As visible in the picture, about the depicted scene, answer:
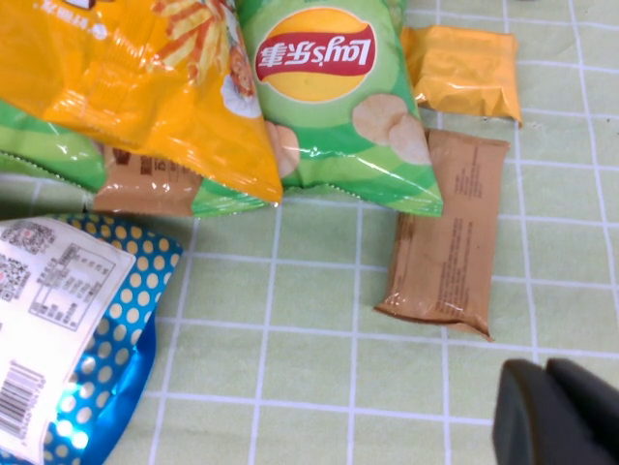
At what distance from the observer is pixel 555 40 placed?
0.414 metres

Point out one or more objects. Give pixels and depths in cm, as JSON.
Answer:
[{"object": "green chip bag", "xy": [334, 91], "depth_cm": 32.3}, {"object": "large yellow-orange bag", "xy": [145, 77], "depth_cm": 26.2}, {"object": "brown flat packet", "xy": [445, 232], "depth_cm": 32.8}]

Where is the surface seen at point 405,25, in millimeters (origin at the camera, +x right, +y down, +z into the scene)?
(69, -155, 416)

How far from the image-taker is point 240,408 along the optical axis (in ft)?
0.988

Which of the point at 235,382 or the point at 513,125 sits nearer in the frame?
the point at 235,382

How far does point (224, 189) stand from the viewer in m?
0.324

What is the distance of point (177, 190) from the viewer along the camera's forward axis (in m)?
0.333

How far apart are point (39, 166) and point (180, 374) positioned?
0.438ft

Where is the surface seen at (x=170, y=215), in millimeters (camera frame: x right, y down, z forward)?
(-81, -17, 346)

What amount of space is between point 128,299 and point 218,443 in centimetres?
8.4

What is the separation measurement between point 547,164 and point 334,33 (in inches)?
6.12

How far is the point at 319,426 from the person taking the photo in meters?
0.299

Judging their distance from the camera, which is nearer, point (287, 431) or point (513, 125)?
point (287, 431)

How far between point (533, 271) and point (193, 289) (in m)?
0.193

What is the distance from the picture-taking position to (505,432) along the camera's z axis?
0.112 m

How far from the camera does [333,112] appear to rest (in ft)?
1.052

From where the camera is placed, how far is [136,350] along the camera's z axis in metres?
0.286
